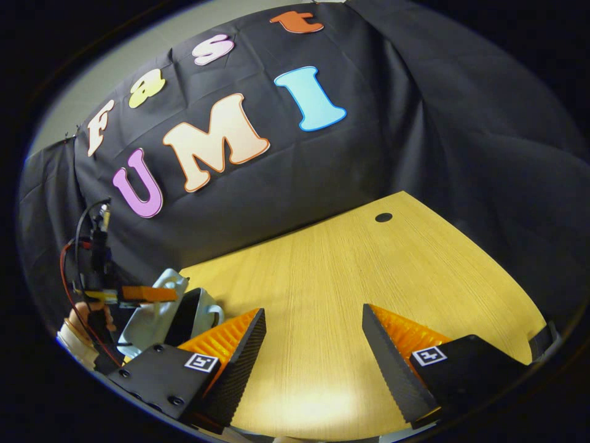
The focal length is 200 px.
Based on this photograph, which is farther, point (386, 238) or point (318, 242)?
point (318, 242)

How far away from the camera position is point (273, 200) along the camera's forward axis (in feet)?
2.339

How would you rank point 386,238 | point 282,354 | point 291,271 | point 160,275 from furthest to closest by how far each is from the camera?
point 160,275 > point 291,271 > point 386,238 > point 282,354

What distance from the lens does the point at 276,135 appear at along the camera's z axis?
0.623 metres

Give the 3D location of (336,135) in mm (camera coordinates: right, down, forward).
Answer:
(138, -341, 613)

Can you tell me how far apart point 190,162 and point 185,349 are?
738mm

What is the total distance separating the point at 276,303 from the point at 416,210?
0.505m

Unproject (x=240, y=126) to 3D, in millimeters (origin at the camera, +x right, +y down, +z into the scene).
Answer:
(-199, -382, 608)

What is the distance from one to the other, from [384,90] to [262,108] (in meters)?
0.472

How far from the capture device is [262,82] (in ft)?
1.792

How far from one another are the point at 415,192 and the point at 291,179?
0.516 meters

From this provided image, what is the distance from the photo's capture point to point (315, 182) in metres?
0.682

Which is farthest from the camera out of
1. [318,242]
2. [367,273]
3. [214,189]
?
[214,189]

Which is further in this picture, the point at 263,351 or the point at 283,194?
the point at 283,194

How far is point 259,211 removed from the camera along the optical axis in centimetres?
73.0

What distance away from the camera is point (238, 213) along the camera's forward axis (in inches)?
28.84

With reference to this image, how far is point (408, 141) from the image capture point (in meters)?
0.635

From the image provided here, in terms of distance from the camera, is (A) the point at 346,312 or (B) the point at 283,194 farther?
(B) the point at 283,194

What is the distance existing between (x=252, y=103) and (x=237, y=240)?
0.610m

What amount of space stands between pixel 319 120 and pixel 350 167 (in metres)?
0.218

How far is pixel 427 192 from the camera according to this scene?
0.715 meters

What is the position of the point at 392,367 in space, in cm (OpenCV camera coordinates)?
(4.9, 8.6, 6.5)

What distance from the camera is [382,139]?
62.2 centimetres
